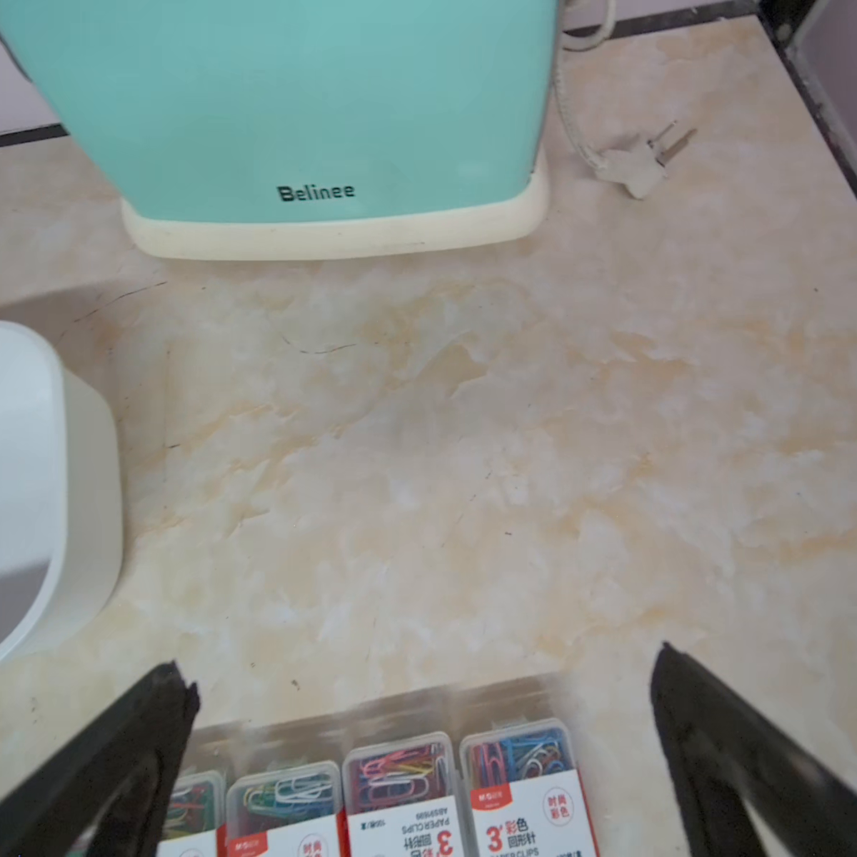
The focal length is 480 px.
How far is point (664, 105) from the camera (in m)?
0.36
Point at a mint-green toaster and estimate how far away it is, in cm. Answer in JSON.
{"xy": [286, 129], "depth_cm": 24.5}
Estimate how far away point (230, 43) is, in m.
0.21
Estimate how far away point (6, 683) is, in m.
0.26
